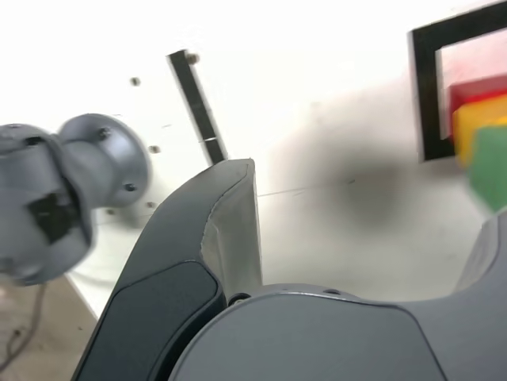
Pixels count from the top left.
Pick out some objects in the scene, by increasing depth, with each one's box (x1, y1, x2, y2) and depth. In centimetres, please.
yellow block: [453, 95, 507, 167]; 19.2 cm
red block: [448, 74, 507, 137]; 22.3 cm

